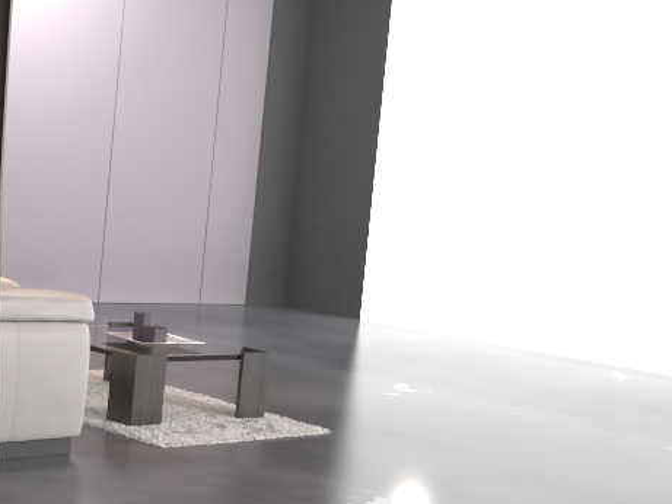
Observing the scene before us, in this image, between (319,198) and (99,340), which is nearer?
(99,340)

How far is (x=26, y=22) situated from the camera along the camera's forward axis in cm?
880

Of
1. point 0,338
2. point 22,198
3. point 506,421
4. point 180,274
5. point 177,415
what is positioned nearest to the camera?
point 0,338

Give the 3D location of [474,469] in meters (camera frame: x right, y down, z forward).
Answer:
(0.50, 0.79, 4.72)

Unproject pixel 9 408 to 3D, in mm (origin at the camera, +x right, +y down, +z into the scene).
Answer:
(-1034, 496, 4024)

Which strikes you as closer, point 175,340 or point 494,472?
point 494,472

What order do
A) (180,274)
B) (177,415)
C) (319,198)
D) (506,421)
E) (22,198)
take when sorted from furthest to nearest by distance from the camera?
(319,198) > (180,274) > (22,198) > (506,421) > (177,415)

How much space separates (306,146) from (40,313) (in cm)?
688

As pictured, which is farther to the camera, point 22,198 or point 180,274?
point 180,274

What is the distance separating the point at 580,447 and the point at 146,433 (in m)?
1.87

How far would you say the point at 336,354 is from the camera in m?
7.80

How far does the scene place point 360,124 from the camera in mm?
10432

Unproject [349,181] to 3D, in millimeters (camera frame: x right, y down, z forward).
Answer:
(101, -572, 10492)

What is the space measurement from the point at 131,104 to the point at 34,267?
1.45 metres

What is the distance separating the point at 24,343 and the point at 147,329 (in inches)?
45.9

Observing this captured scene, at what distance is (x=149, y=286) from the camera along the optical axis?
9.81 m

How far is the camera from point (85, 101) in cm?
922

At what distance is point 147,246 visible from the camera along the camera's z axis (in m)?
9.77

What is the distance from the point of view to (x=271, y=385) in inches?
247

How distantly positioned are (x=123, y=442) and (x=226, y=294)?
5888mm

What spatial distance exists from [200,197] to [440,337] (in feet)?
7.19

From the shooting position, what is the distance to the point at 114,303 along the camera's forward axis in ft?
31.4

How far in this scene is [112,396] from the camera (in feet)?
15.9
